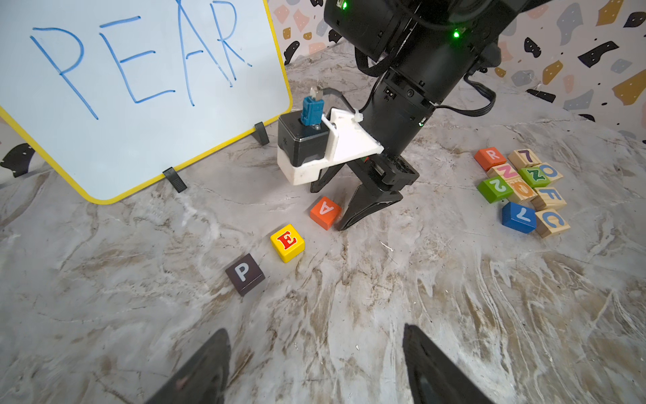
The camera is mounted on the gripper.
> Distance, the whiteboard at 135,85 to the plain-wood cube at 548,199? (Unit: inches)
The distance separating the whiteboard at 135,85 and the plain-wood cube at 548,199 is roughly 20.9 in.
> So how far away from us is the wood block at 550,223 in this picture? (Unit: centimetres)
In this image, the depth of the wood block at 550,223 is roughly 28.4 cm.
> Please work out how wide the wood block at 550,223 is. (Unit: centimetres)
The real width of the wood block at 550,223 is roughly 3.4 cm.
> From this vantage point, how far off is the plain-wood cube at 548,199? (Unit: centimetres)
In this image, the depth of the plain-wood cube at 548,199 is roughly 30.5 cm.
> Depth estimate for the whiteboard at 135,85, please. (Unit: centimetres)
The depth of the whiteboard at 135,85 is 25.2 cm.
